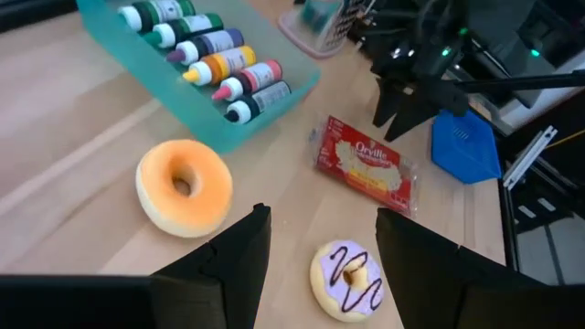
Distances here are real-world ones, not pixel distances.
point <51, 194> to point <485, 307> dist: 30.9 centimeters
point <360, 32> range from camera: 65.6 centimeters
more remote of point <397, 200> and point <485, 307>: Point <397, 200>
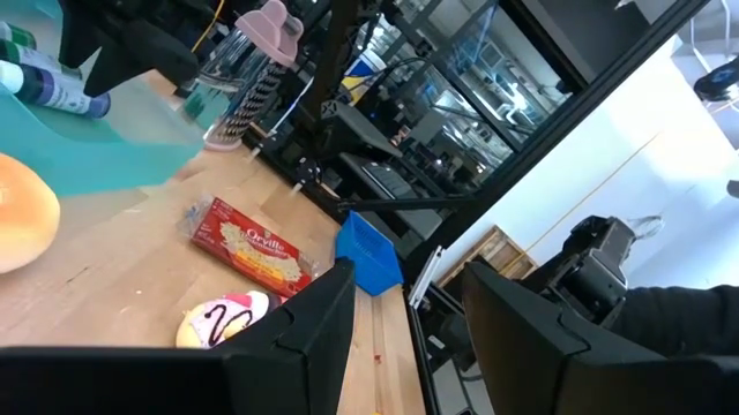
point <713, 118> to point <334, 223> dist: 369.1 centimeters
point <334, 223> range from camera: 79.8 centimeters
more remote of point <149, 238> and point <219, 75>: Point <219, 75>
